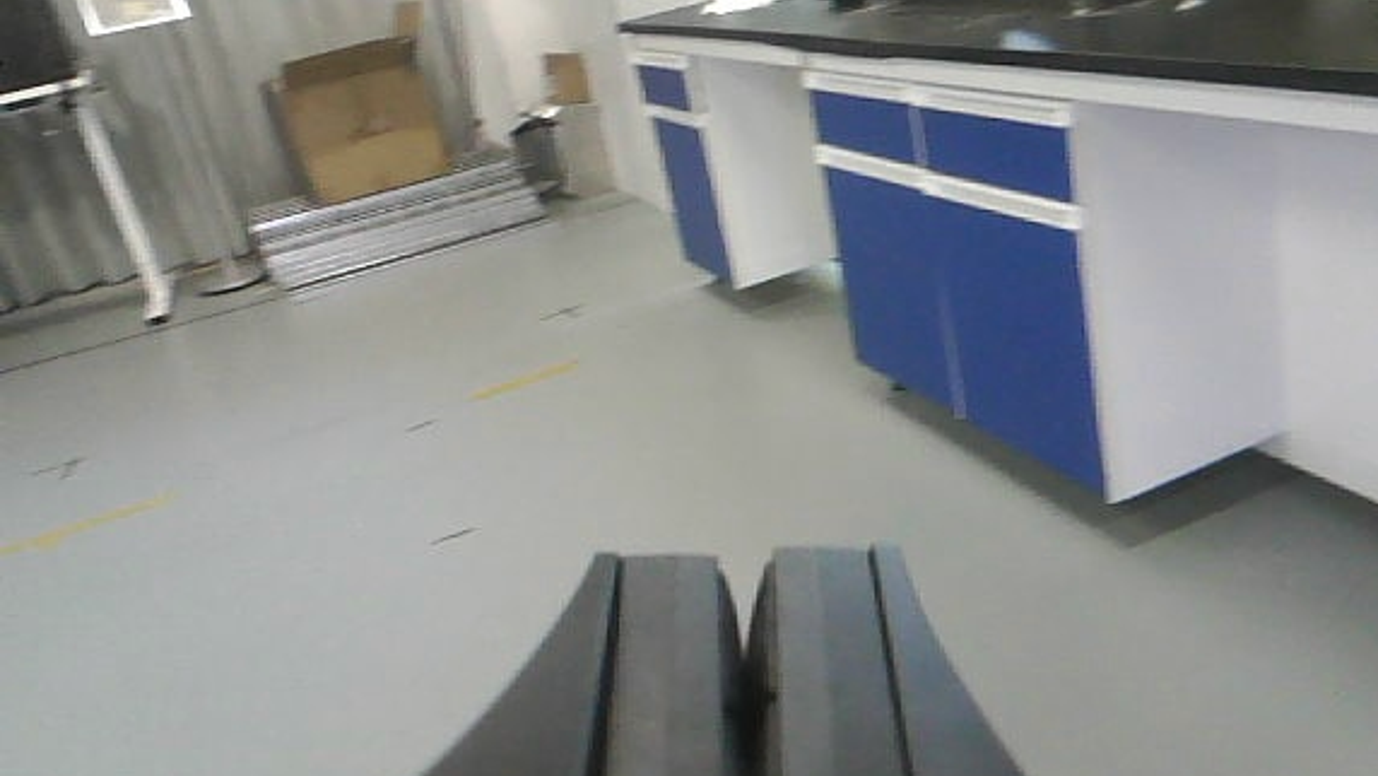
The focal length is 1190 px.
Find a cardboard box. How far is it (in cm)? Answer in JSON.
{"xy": [355, 107], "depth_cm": 431.8}
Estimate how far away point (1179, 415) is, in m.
1.77
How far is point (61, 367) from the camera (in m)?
3.77
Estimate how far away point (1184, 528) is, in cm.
179.5
